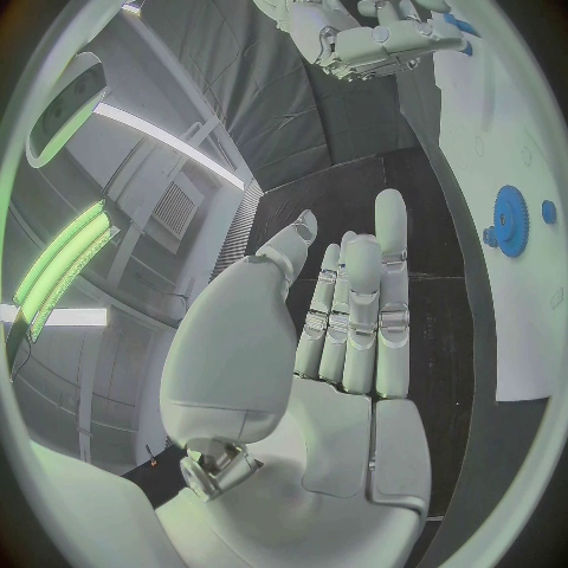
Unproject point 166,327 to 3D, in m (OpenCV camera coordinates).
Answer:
(-1.159, 0.322, 1.280)

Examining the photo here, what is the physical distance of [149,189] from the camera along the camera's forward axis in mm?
1141

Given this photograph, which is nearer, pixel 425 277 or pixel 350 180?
pixel 425 277

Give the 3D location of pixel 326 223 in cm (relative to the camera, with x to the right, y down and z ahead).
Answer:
(25.6, -32.7, 101.1)

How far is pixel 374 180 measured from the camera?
940 millimetres

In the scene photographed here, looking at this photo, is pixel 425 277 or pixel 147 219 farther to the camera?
pixel 147 219

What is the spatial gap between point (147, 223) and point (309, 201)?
5.003ft

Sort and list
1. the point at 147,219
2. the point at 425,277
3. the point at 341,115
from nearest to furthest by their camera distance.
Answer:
1. the point at 425,277
2. the point at 341,115
3. the point at 147,219

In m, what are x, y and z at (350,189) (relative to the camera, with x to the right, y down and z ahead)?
(0.448, -0.537, 1.008)

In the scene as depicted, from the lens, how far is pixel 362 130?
36.70 inches

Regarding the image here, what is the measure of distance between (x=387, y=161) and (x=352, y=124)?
0.351 m

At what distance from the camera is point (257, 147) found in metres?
1.169

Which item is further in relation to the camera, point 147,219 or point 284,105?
point 147,219

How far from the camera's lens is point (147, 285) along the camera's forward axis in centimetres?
121.2

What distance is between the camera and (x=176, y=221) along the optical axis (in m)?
1.427

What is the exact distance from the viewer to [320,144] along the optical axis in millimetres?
1079

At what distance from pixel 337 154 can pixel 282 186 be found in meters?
0.557

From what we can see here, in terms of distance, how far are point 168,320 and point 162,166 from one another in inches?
50.71

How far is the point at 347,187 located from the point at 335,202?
14.5 centimetres

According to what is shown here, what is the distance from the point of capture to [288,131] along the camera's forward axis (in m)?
1.046

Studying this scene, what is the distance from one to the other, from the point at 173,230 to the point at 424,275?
2077 mm

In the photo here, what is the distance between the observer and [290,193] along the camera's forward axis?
4.286 feet

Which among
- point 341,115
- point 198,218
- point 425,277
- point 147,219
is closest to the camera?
point 425,277
